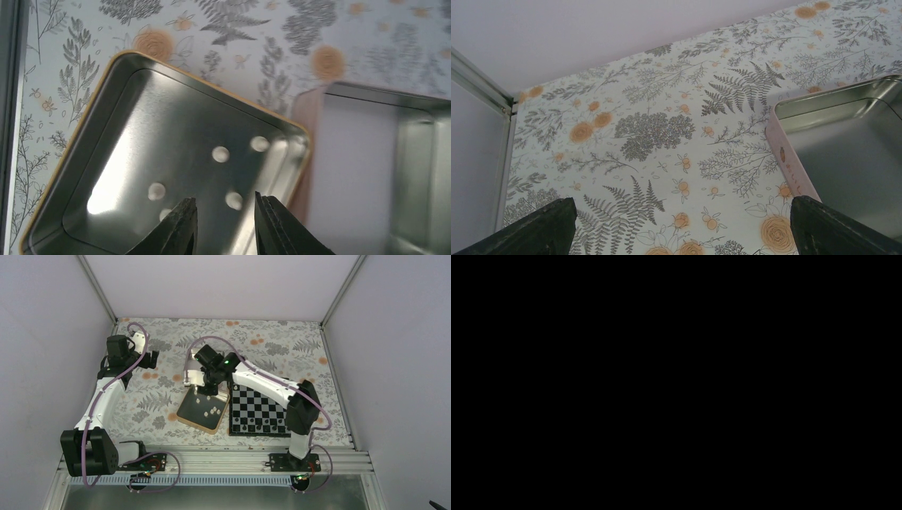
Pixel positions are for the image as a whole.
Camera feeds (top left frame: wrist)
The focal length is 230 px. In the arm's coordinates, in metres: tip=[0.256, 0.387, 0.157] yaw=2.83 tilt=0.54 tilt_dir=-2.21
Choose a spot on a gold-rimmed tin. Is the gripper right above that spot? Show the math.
Gold-rimmed tin: at (94, 101)
Going straight down, the gripper lands at: (206, 172)
Gap right in the picture ≈ -0.090 m
Gap up in the picture ≈ 0.062 m
Picture right, in the arm's axes = (cos(yaw), sin(yaw)) = (cos(2.83), sin(2.83)) = (-0.952, 0.307)
Picture up, in the arm's axes = (-sin(yaw), cos(yaw)) = (-0.307, -0.952)
Move = gap right × picture right + gap up × picture up = -0.090 × (-0.952, 0.307) + 0.062 × (-0.307, -0.952) = (0.067, -0.087) m
Target = tip + move = (0.256, 0.387) + (0.067, -0.087) = (0.323, 0.300) m
Distance to move = √(0.067² + (-0.087)²) = 0.110 m
Lined up (within 0.02 m)? 0.110 ≥ 0.02, so no
